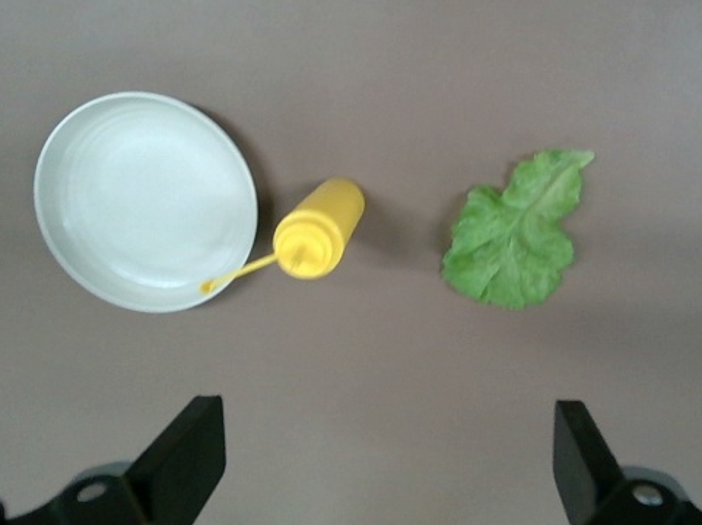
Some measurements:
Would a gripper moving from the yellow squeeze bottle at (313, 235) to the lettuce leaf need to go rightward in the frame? yes
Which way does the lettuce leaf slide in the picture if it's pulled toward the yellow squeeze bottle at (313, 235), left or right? left
